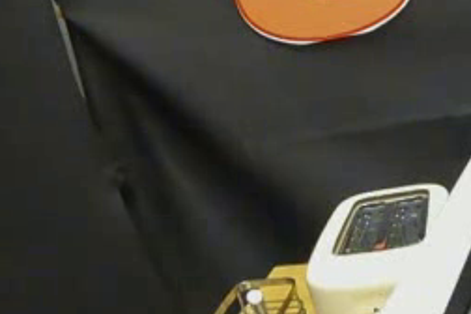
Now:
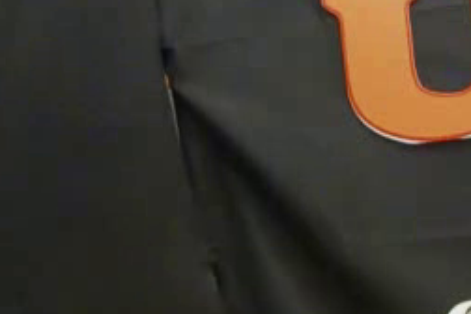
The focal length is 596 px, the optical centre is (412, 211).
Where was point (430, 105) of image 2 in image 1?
[318, 5]
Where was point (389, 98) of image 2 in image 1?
[277, 1]
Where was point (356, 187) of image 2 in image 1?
[249, 97]
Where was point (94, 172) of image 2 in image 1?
out of view
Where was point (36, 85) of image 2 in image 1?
out of view
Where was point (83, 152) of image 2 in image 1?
out of view
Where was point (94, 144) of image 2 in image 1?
out of view
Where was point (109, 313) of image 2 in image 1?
[26, 246]
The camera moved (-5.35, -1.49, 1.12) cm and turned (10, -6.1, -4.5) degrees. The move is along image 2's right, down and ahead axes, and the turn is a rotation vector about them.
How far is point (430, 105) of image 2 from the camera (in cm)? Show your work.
Match in image 1: (318, 5)
Lens distortion: too large to triangulate
Depth by eye ≈ 82.7 cm
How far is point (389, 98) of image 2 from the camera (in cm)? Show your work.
Match in image 1: (277, 1)
Lens distortion: too large to triangulate
Depth by eye ≈ 83.2 cm
